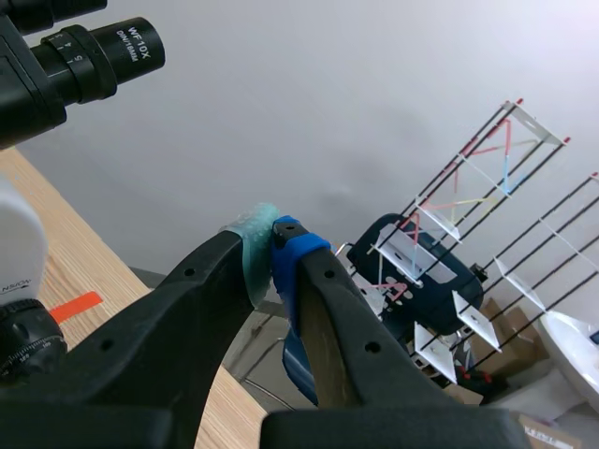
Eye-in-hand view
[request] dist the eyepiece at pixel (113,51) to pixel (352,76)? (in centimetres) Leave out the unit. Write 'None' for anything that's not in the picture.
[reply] 105.1
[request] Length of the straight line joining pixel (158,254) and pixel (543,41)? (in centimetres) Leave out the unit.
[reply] 155.7
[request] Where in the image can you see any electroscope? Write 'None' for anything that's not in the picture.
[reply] None
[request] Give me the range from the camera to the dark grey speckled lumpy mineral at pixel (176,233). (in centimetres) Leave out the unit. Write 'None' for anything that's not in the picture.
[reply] None
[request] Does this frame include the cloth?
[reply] Nope.
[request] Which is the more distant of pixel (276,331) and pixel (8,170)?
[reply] pixel (276,331)
